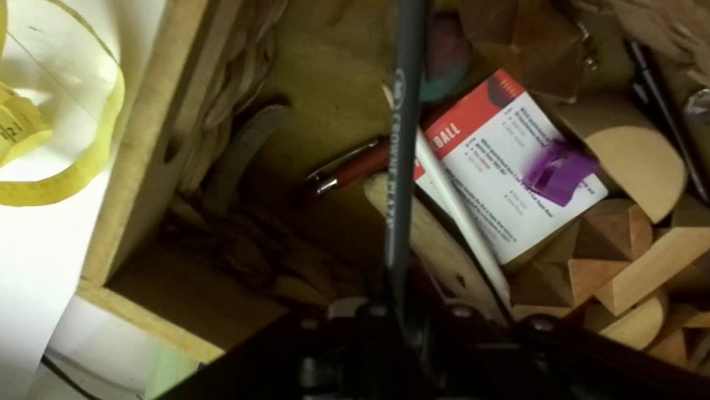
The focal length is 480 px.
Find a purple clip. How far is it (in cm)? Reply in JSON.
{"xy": [558, 172], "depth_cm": 22.3}
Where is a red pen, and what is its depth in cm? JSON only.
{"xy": [353, 164], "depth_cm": 24.5}
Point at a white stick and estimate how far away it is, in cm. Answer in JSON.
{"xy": [459, 204], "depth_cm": 24.0}
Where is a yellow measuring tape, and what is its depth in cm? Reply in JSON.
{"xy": [33, 193], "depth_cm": 25.8}
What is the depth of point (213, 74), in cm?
17.3
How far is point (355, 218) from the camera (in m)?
0.26
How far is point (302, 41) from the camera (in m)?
0.23
